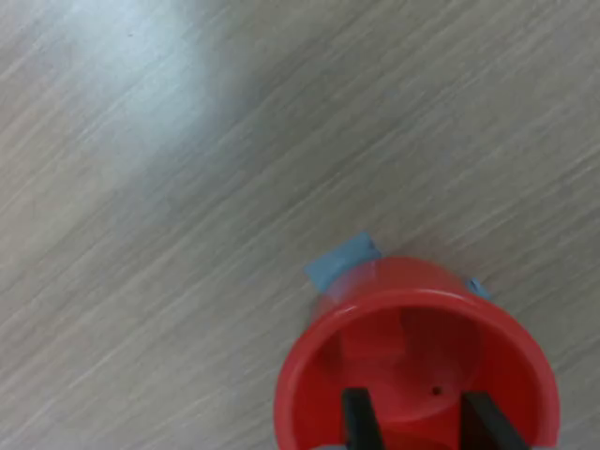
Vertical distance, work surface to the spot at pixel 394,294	0.070 meters.
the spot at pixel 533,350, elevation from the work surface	0.074 meters.
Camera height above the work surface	0.254 meters.
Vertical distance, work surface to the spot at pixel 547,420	0.074 meters.
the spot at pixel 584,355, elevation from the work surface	0.000 meters.
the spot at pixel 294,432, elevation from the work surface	0.071 meters.
